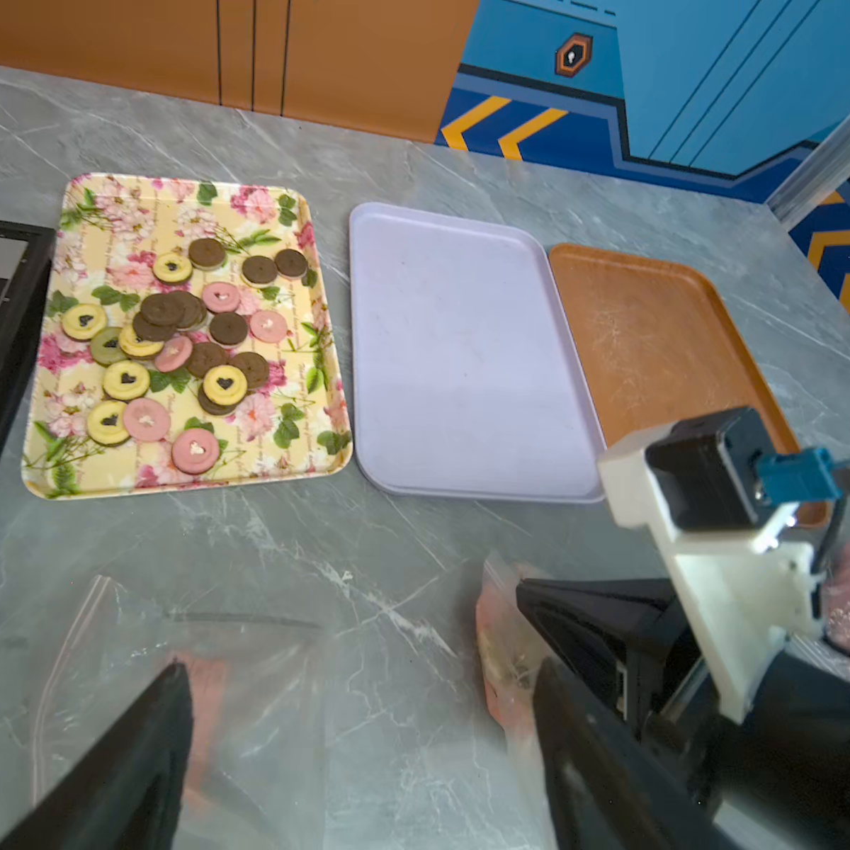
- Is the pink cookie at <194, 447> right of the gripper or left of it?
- left
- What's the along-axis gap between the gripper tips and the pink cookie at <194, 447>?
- 22.3 cm
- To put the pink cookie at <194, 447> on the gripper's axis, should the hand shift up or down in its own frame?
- down
